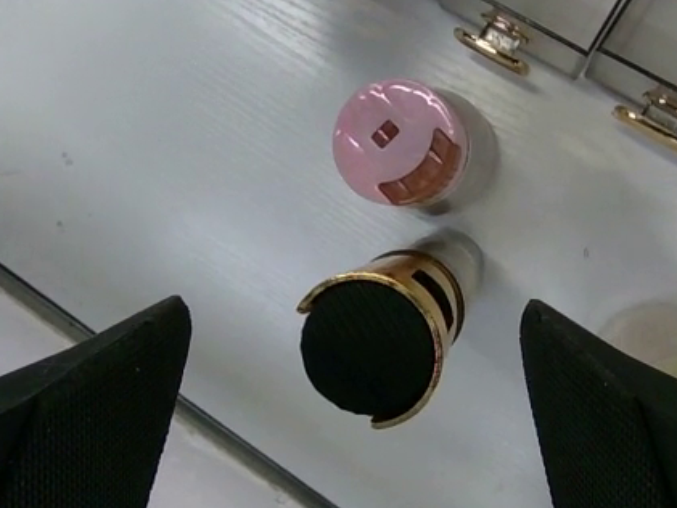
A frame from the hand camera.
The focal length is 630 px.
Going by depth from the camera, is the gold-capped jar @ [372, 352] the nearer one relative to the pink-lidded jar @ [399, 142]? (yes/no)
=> Yes.
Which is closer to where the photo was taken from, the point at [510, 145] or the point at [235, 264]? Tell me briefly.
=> It's the point at [510, 145].
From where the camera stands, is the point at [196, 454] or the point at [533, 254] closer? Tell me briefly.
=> The point at [533, 254] is closest.
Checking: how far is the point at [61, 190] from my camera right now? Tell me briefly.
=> About 15.6in from the camera.
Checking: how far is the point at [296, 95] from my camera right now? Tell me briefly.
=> It's roughly 13.5in from the lens.
